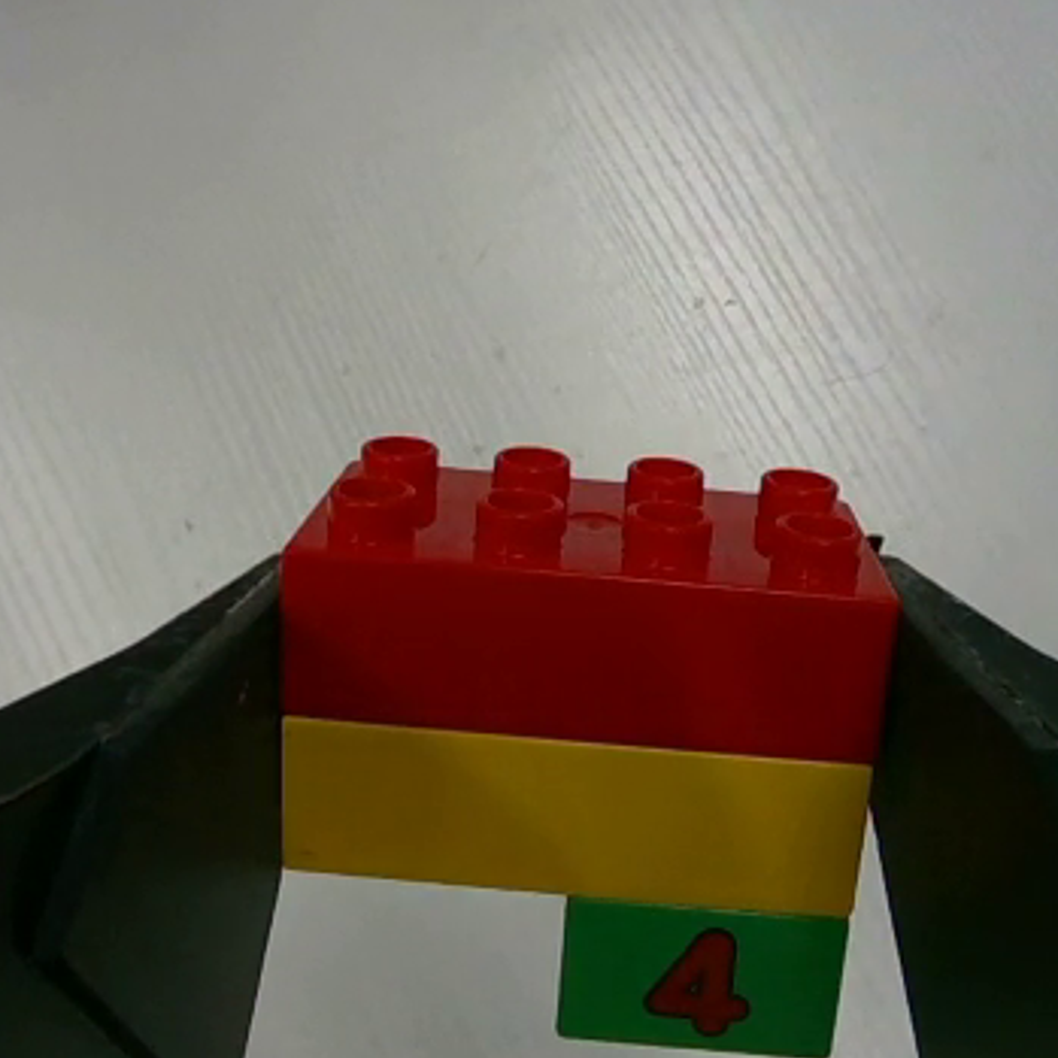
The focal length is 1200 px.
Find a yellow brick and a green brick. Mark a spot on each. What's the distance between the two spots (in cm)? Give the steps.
Yellow brick: pixel (638, 826), depth: about 12.5 cm
Green brick: pixel (692, 962), depth: about 12.7 cm
Offset in the image plane: about 1.7 cm
Depth offset = 12.7 - 12.5 = 0.2 cm
Distance = sqrt(offset in the image plane^2 + depth offset^2) = sqrt(1.7^2 + 0.2^2) = 1.7 cm
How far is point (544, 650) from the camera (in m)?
0.123
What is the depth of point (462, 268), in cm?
30.9
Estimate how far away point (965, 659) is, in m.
0.105
